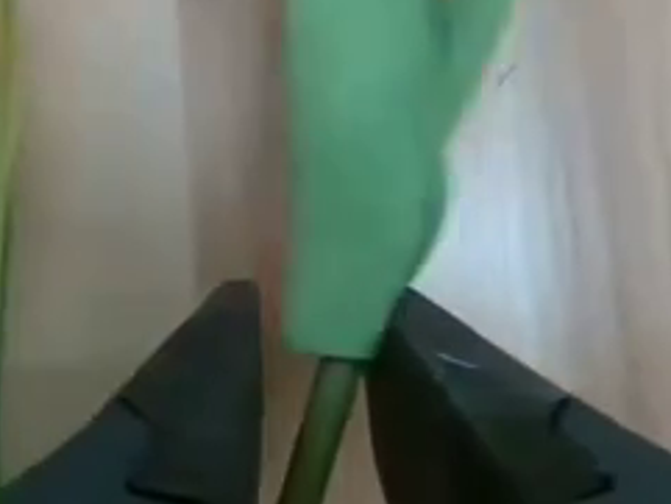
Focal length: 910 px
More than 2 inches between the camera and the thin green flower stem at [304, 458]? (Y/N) Y
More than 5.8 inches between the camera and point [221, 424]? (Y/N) N
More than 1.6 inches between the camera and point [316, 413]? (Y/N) Y
